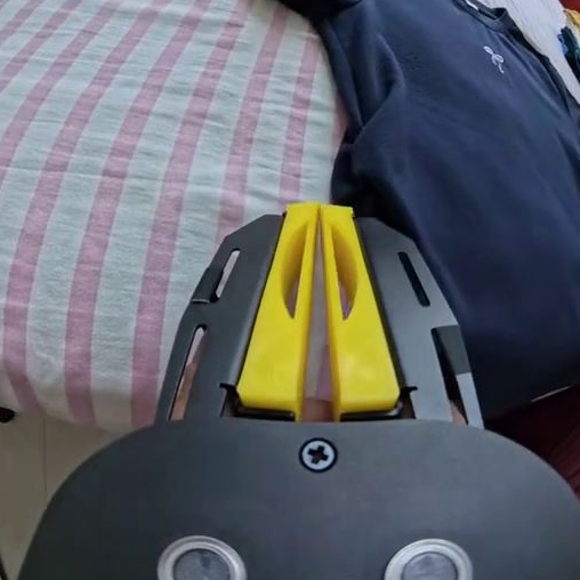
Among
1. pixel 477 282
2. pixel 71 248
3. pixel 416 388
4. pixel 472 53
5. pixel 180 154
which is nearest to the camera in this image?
pixel 416 388

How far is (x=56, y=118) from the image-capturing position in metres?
0.132

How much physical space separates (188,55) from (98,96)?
0.067 metres

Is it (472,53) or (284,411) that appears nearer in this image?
(284,411)

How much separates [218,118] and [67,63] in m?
0.106

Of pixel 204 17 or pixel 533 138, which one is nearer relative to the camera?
pixel 204 17

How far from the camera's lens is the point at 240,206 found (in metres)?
0.167

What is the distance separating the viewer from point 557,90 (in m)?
0.342

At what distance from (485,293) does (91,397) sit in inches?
9.92

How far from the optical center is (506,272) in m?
0.222

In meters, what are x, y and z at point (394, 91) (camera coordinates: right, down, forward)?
(0.072, -0.132, 0.183)

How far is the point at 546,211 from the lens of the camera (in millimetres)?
254

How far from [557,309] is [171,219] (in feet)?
1.064

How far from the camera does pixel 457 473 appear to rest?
0.049 m

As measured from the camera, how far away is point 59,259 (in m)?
0.129

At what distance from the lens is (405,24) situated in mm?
231

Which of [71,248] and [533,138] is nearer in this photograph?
[71,248]

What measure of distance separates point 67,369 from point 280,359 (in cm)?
11.6

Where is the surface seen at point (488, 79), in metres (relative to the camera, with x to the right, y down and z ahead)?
(0.226, -0.224, 0.265)

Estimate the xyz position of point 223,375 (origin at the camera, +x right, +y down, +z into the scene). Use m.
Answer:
(-0.015, 0.020, 0.073)

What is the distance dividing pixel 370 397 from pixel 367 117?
0.189m

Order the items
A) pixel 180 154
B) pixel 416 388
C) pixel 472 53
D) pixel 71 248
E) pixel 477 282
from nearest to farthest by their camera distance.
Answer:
1. pixel 416 388
2. pixel 71 248
3. pixel 180 154
4. pixel 477 282
5. pixel 472 53

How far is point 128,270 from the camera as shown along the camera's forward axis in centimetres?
14.2
